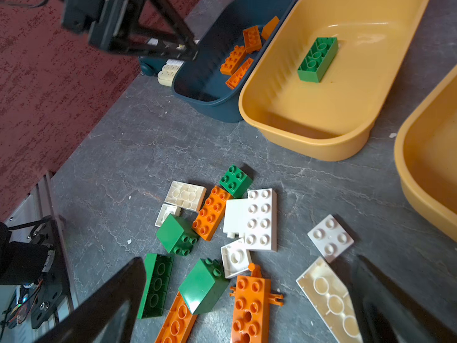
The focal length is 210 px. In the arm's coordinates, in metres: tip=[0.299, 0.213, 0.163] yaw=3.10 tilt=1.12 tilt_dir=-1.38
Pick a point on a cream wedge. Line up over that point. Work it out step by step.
Cream wedge: pixel (327, 295)
Going straight down, the gripper lands at: (305, 290)
Gap right in the picture ≈ 0.018 m
Gap up in the picture ≈ -0.003 m
Picture right, in the arm's axes = (cos(yaw), sin(yaw)) = (cos(3.10), sin(3.10)) = (-0.999, 0.042)
Picture up, in the arm's axes = (-sin(yaw), cos(yaw)) = (-0.042, -0.999)
Move = gap right × picture right + gap up × picture up = 0.018 × (-0.999, 0.042) + (-0.003) × (-0.042, -0.999) = (-0.018, 0.004) m
Target = tip + move = (0.299, 0.213) + (-0.018, 0.004) = (0.281, 0.217) m
Distance to move = √((-0.018)² + 0.004²) = 0.018 m
Lined up to begin with (within 0.02 m)? 0.018 < 0.02, so yes
